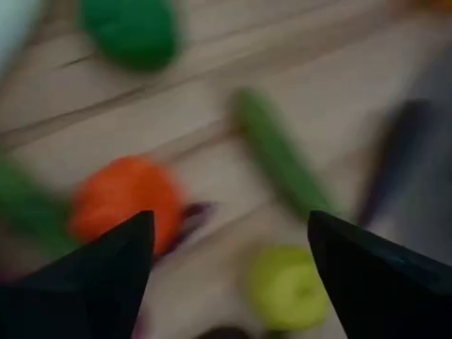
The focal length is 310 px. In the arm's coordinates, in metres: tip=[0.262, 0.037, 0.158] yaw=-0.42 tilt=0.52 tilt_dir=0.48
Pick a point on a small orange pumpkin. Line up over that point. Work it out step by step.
Small orange pumpkin: at (125, 197)
Spot straight below the gripper: (168, 207)
Gap right in the picture: about -0.028 m
Gap up in the picture: about 0.007 m
Picture right, in the arm's axes = (cos(yaw), sin(yaw)) = (cos(-0.42), sin(-0.42)) = (0.913, -0.408)
Picture up, in the arm's axes = (-sin(yaw), cos(yaw)) = (0.408, 0.913)
Move = gap right * picture right + gap up * picture up = -0.028 * (0.913, -0.408) + 0.007 * (0.408, 0.913) = (-0.023, 0.018) m
New position = tip + move = (0.262, 0.037) + (-0.023, 0.018) = (0.239, 0.055) m
Distance to move = sqrt((-0.023)^2 + 0.018^2) = 0.029 m
Already lined up (within 0.02 m)? 0.029 >= 0.02, so no
